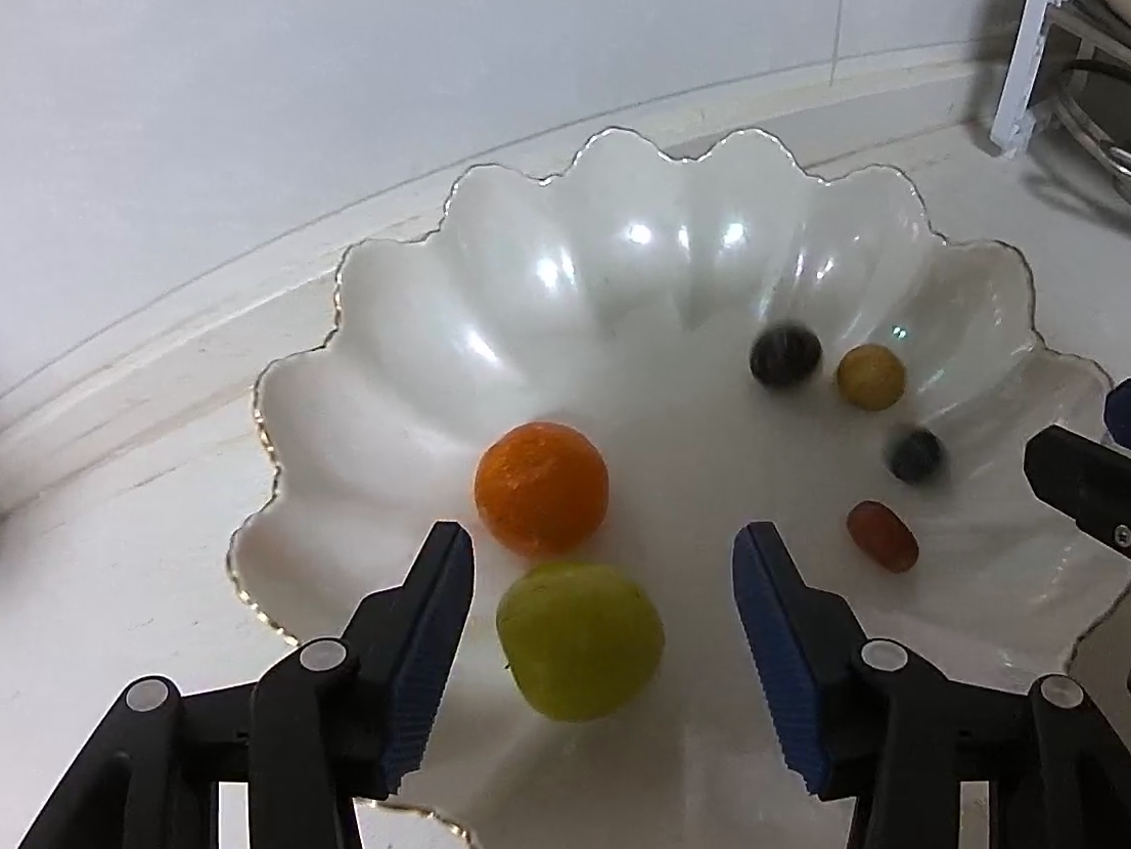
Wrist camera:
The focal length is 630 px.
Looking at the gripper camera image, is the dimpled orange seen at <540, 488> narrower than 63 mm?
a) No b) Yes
b
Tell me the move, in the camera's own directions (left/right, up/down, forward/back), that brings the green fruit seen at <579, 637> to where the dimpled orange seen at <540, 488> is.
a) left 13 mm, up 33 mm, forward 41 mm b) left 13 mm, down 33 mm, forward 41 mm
a
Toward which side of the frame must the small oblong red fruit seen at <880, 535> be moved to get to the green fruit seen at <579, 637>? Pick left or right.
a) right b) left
b
